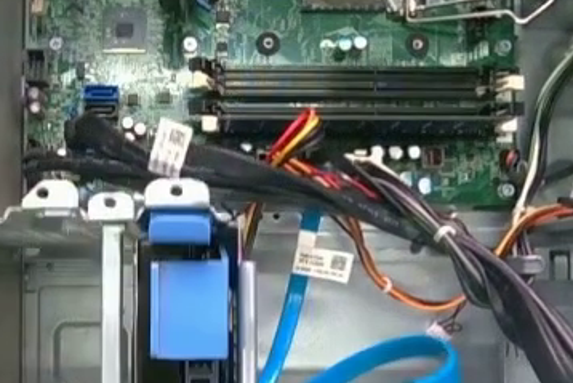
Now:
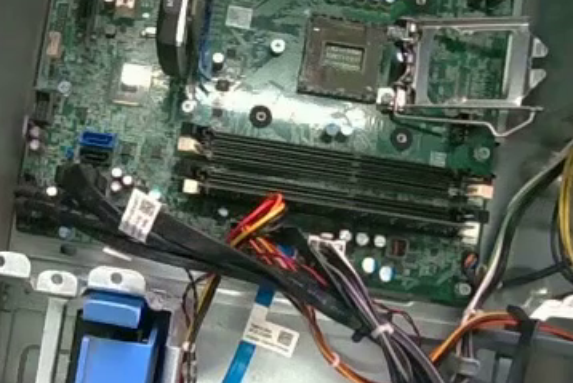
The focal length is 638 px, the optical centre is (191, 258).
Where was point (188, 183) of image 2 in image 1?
[206, 120]
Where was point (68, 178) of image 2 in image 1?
[80, 129]
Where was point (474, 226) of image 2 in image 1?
[512, 118]
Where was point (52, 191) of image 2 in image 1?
[61, 152]
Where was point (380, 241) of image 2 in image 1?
[414, 152]
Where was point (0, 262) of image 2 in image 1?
[43, 194]
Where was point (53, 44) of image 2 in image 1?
[37, 0]
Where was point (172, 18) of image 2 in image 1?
out of view
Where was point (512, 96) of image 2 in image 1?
out of view
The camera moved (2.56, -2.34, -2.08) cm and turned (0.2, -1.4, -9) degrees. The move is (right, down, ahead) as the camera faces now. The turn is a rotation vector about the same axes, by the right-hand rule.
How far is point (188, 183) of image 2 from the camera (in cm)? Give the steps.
In image 1: (206, 120)
Lens distortion: small
With the camera's turn undone = (206, 120) rotated by (-0.2, 1.4, 9) degrees = (243, 127)
Shift in y = 127 − 183 = -56 px
Pixels from centre = 127 − 258 = -131 px
Depth = (focal length × move down − pixels from centre × move ahead) ÷ shift = (638 × (-2.34) − (-131) × (-2.08)) ÷ (-56) = (-1492.92 − 272.48) ÷ (-56) = -1765.4 ÷ (-56) = 31.5 cm
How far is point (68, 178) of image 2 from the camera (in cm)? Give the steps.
In image 1: (80, 129)
Lens distortion: small
With the camera's turn undone = (80, 129) rotated by (-0.2, 1.4, 9) degrees = (117, 117)
Shift in y = 117 − 178 = -61 px
Pixels from centre = 117 − 258 = -141 px
Depth = (focal length × move down − pixels from centre × move ahead) ÷ shift = (638 × (-2.34) − (-141) × (-2.08)) ÷ (-61) = (-1492.92 − 293.28) ÷ (-61) = -1786.2 ÷ (-61) = 29.3 cm
